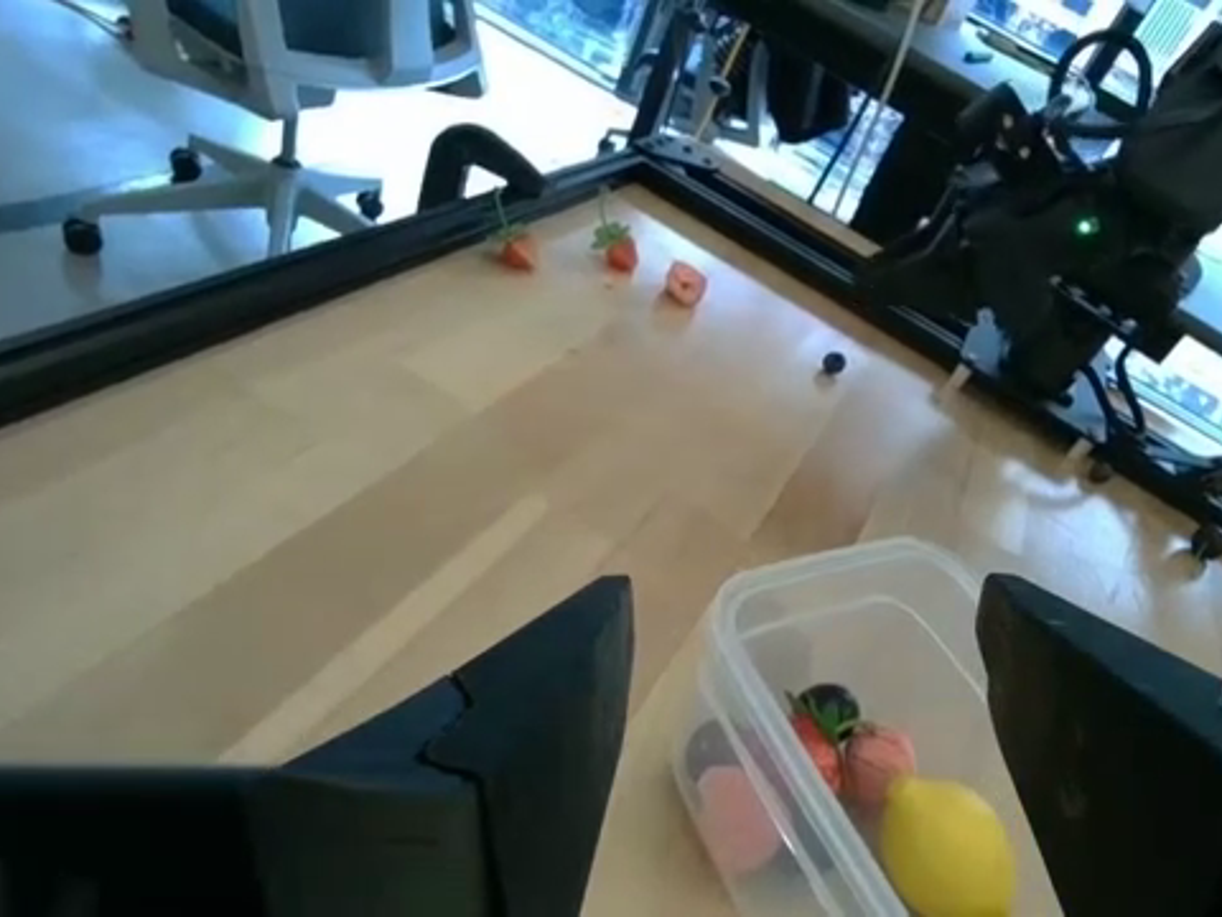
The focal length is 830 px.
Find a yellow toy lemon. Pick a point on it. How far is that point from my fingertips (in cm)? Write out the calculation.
Where the fingertips would meet: at (793, 611), depth ≈ 11.0 cm
Yellow toy lemon: at (945, 844), depth ≈ 27.8 cm
Forward = object depth - fingertip depth = 27.8 - 11.0 = 16.8 cm
Right of the fingertips ≈ 6.8 cm
Down from the fingertips ≈ 10.9 cm
Distance = √(forward² + right² + down²) = √(16.8² + 6.8² + 10.9²) = 21.1 cm
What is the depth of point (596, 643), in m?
0.09
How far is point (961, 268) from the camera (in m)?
0.46
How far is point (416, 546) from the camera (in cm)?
33.4
